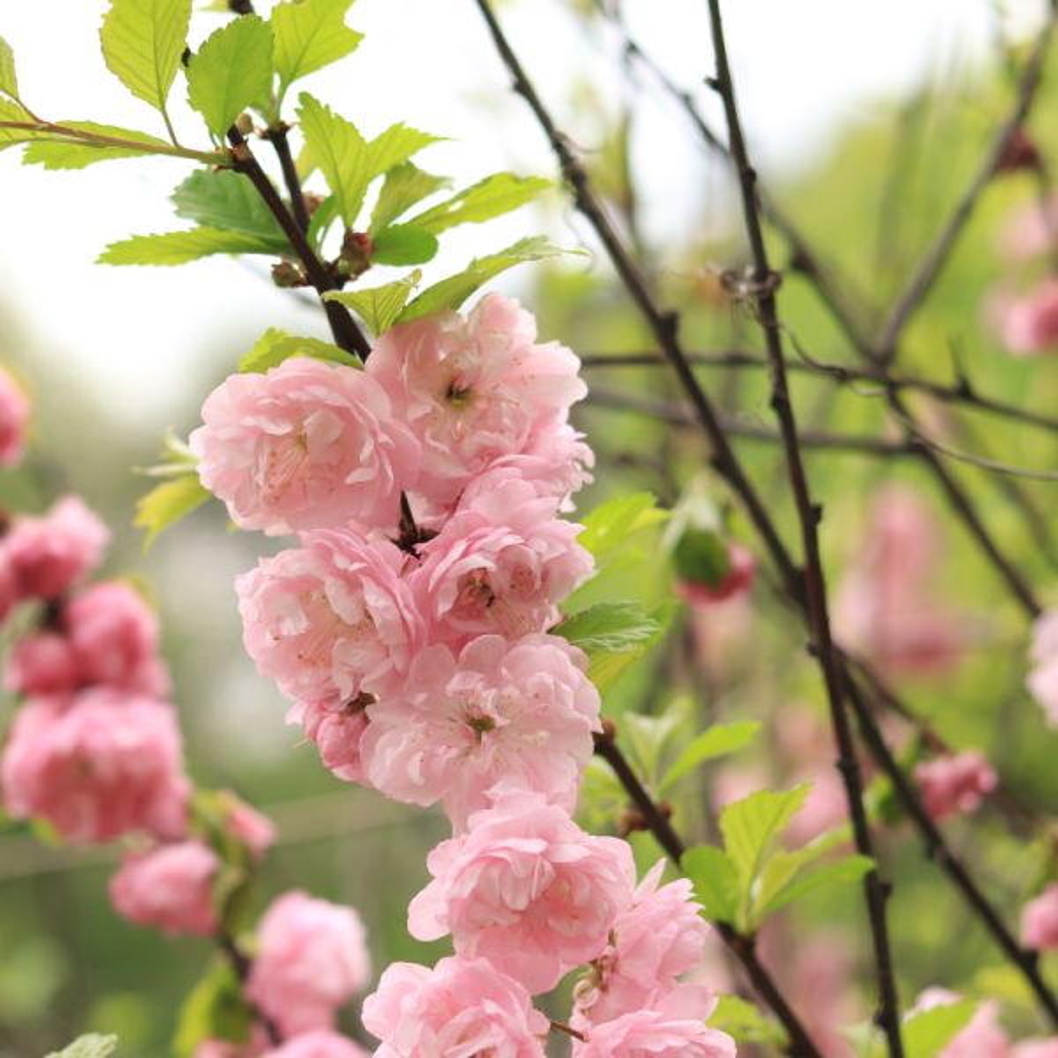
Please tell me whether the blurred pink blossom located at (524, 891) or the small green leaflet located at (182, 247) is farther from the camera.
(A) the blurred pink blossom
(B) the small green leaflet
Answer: (B)
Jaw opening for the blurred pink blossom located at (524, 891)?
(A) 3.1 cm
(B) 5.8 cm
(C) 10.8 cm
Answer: (A)
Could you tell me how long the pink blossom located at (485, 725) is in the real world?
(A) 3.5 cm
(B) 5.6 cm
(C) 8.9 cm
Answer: (A)
